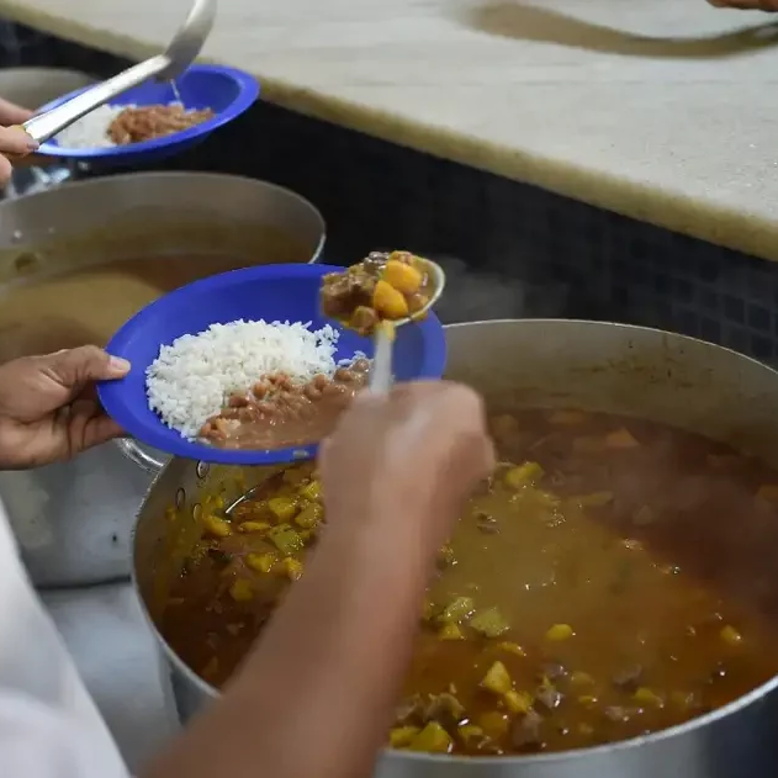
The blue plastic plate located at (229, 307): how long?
Somewhere around 0.25 m.
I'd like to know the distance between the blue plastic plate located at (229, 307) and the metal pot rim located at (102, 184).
0.28 m
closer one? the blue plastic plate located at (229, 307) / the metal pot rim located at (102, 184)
The blue plastic plate is closer.
